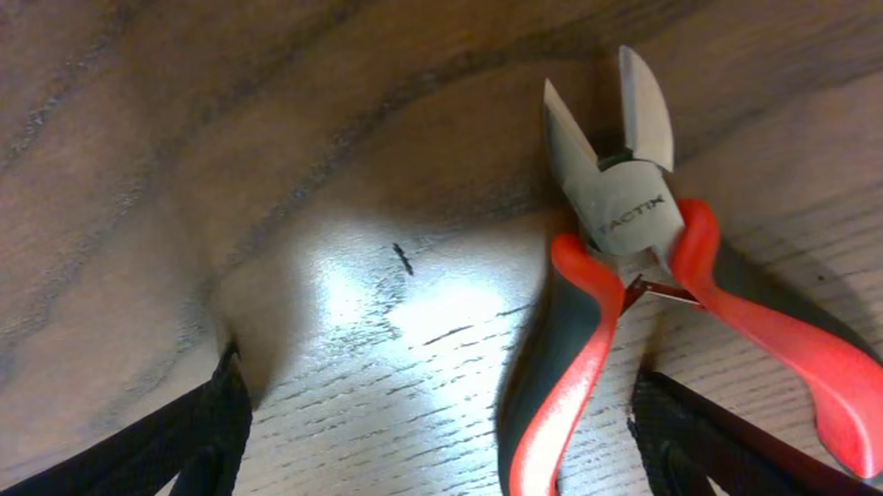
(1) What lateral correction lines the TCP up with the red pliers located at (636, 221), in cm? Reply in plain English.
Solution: In the left-right direction, the red pliers located at (636, 221) are displaced from the claw by 3.0 centimetres to the right.
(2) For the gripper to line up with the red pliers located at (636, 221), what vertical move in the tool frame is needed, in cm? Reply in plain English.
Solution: To bring the jaws onto the red pliers located at (636, 221) vertically in the wrist view, the gripper should travel 4.7 centimetres up.
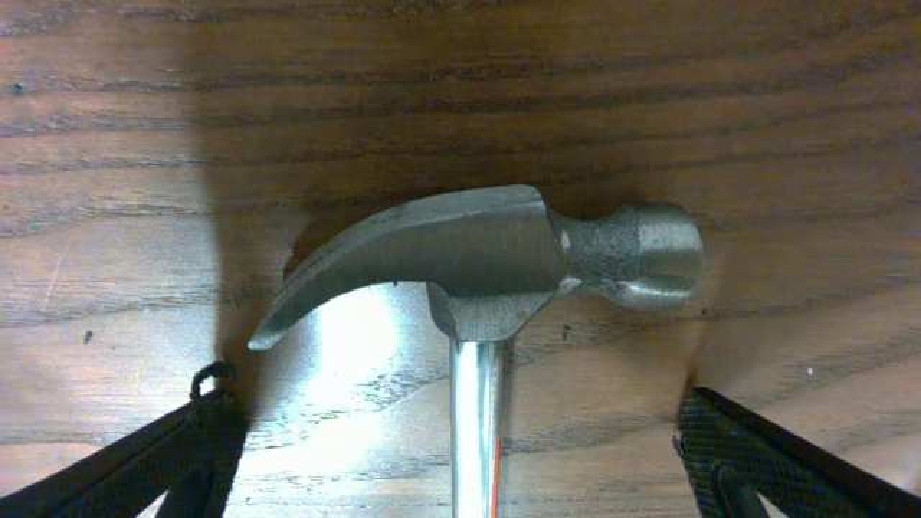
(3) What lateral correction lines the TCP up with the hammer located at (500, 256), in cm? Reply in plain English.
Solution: In the left-right direction, the hammer located at (500, 256) is displaced from the claw by 0.6 centimetres to the right.
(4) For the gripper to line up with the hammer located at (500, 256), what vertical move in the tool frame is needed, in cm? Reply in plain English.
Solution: To bring the jaws onto the hammer located at (500, 256) vertically in the wrist view, the gripper should travel 4.4 centimetres up.
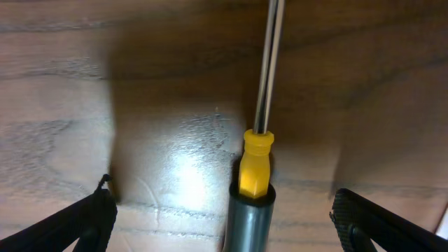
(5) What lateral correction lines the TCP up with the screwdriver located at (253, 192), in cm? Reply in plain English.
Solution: In the left-right direction, the screwdriver located at (253, 192) is displaced from the claw by 1.2 centimetres to the right.
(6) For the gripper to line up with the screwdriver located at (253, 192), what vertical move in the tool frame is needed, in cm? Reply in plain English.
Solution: To bring the jaws onto the screwdriver located at (253, 192) vertically in the wrist view, the gripper should travel 1.5 centimetres up.
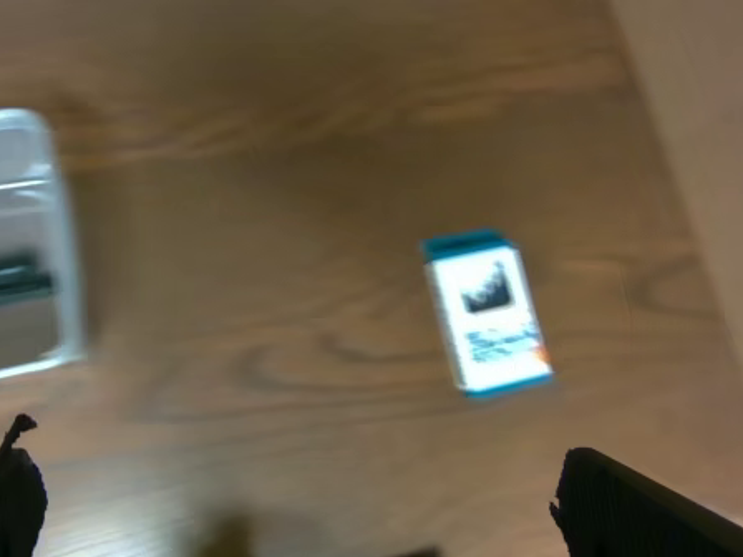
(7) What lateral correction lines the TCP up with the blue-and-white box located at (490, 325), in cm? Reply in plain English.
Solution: In the left-right direction, the blue-and-white box located at (490, 325) is displaced from the claw by 16.9 centimetres to the right.
